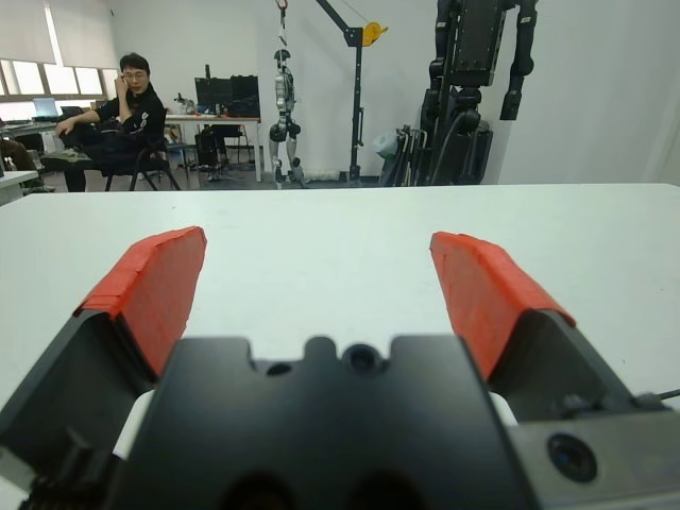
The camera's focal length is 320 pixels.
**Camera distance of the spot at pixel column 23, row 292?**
32.0 cm.

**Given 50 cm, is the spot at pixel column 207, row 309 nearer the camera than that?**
Yes.

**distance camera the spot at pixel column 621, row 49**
175.3 cm.

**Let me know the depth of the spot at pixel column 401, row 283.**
35.4 cm.

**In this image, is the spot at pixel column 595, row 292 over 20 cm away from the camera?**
Yes.

